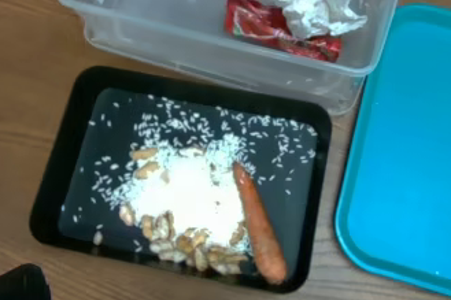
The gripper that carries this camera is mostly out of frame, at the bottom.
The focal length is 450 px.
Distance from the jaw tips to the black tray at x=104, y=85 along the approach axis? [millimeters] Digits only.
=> 394
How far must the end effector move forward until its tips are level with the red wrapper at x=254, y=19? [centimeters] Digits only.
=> 42.3
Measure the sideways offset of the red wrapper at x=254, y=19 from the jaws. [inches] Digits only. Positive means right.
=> -0.4
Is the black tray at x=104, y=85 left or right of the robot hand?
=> left
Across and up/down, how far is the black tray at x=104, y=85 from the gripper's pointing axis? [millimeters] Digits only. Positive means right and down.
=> (-176, 98)
